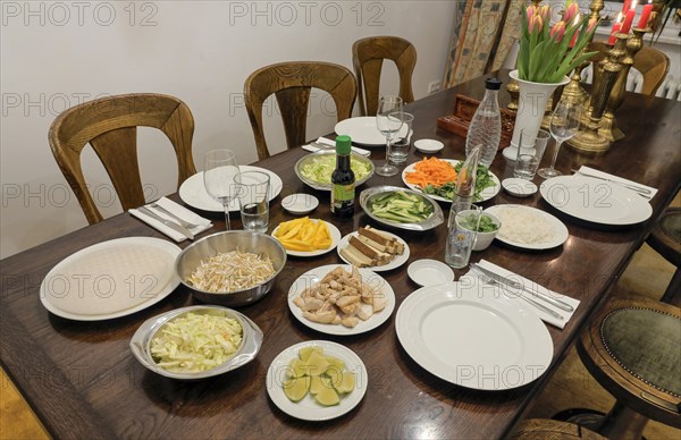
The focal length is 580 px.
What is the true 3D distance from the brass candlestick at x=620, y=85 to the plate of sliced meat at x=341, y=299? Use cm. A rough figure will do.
Approximately 142 centimetres.

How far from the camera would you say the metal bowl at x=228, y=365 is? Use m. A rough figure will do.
The metal bowl at x=228, y=365 sits about 0.91 metres away.

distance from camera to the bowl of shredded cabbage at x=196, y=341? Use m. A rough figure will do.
About 0.95 metres.

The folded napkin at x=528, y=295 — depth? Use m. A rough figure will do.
The camera is 1.14 metres from the folded napkin at x=528, y=295.

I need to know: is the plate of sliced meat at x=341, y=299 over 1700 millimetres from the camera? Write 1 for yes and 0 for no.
0

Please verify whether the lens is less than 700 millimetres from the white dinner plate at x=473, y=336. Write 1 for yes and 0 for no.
0

